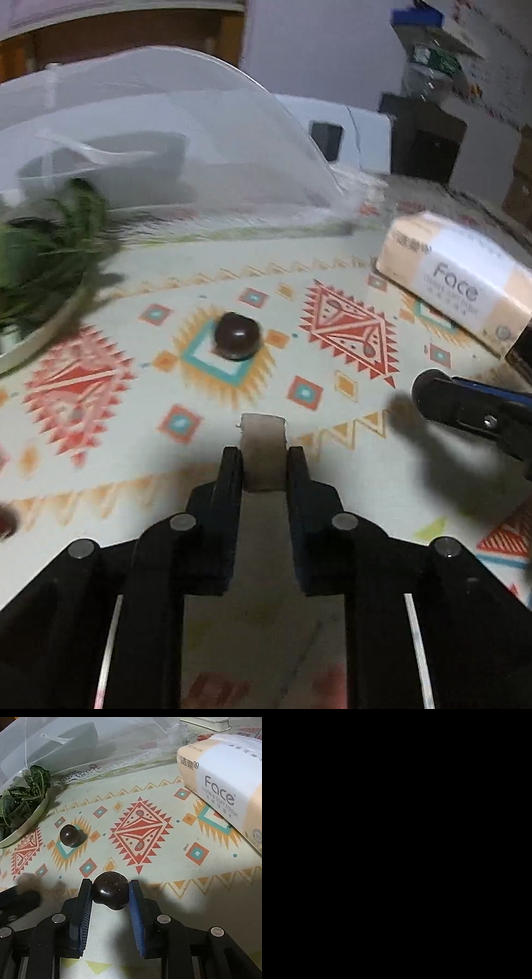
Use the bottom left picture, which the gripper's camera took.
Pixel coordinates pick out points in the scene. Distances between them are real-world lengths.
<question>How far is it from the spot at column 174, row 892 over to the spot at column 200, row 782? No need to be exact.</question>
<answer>11cm</answer>
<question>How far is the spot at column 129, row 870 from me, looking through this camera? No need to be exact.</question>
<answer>17cm</answer>
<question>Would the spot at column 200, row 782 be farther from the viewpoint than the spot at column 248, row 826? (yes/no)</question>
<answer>yes</answer>
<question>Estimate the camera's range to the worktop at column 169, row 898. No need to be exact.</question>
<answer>14cm</answer>
